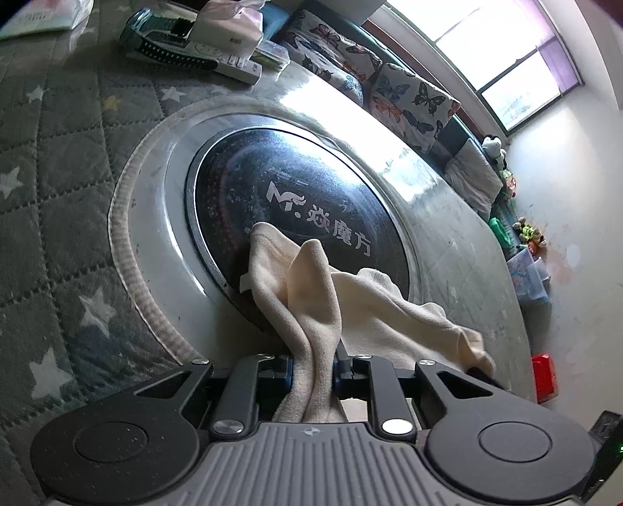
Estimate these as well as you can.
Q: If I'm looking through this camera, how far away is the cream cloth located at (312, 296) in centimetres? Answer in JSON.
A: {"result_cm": 15.6}
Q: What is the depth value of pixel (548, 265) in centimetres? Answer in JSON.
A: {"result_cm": 179.4}
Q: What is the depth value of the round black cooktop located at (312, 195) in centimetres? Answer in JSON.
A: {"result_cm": 26.0}
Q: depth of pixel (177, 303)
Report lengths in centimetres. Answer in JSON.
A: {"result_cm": 14.4}
